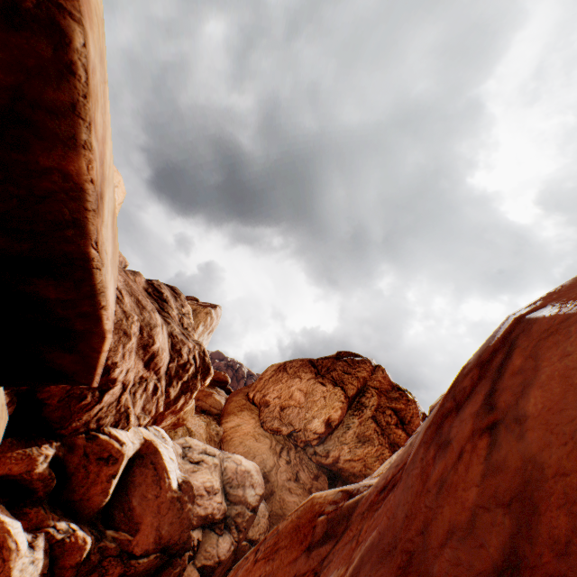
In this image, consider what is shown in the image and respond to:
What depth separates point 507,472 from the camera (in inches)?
82.9

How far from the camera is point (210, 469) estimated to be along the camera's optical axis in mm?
26109

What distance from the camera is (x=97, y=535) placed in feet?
42.5

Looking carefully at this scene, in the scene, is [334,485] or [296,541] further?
[334,485]

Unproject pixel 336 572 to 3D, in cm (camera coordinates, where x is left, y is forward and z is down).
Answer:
(-73, 434, 427)

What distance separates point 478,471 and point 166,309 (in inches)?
937

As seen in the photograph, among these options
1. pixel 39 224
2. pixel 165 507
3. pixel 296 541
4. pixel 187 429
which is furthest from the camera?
pixel 187 429

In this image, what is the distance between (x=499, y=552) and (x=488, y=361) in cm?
217

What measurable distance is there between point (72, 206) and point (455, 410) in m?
4.22

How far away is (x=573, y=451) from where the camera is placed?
5.57 ft

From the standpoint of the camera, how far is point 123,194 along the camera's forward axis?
601cm

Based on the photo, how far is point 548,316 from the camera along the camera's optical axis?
2.71 metres

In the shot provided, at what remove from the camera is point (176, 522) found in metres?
14.8

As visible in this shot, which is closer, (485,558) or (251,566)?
(485,558)

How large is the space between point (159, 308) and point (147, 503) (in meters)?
12.6

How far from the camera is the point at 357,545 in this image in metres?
4.56

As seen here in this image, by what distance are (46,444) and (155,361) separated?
21.6 feet

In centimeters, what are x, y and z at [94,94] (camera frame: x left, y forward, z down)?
(66, 98, -66)

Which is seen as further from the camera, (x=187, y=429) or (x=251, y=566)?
(x=187, y=429)

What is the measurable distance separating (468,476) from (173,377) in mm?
21059

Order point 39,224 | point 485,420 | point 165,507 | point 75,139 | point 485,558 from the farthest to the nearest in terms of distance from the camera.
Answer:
1. point 165,507
2. point 485,420
3. point 485,558
4. point 39,224
5. point 75,139

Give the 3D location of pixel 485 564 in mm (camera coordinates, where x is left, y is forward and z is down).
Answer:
(-1263, 1850, 1772)

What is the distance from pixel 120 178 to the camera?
593 cm
